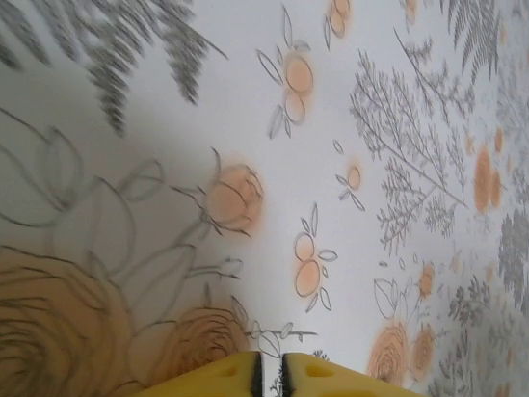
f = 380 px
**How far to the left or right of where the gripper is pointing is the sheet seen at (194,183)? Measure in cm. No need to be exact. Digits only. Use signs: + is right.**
-2

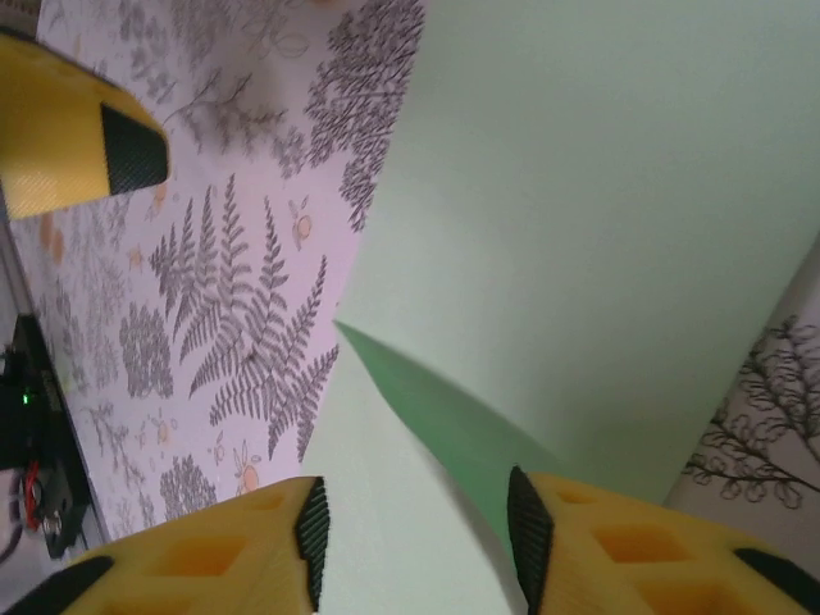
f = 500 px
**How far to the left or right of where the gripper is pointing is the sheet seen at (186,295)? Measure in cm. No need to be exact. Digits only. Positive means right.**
-11

